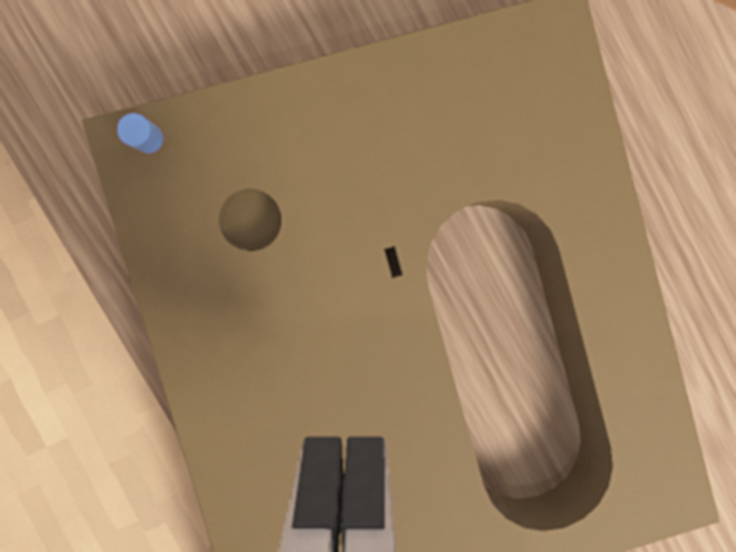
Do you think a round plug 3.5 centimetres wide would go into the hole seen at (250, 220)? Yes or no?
no

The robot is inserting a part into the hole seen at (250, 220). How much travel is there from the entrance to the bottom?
1.0 centimetres

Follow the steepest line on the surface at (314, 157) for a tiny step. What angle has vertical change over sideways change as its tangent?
0 degrees

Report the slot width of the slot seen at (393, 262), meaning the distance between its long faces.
0.4 centimetres

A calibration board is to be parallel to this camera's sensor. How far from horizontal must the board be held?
4 degrees

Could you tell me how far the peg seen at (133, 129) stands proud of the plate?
1.5 centimetres

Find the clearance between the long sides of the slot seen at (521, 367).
4.8 centimetres

